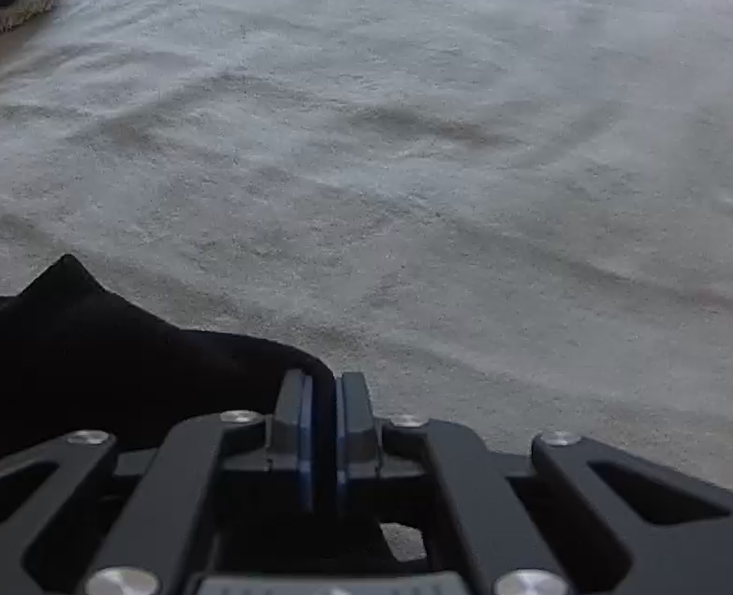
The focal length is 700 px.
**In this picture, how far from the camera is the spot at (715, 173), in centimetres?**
27.8 centimetres.

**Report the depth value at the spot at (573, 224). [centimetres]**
24.4 centimetres.

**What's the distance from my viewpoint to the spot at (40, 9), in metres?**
0.315 metres.

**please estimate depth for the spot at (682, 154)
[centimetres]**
28.4 centimetres.

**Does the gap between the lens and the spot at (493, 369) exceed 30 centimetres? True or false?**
False.

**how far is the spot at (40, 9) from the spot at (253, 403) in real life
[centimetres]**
28.1 centimetres.

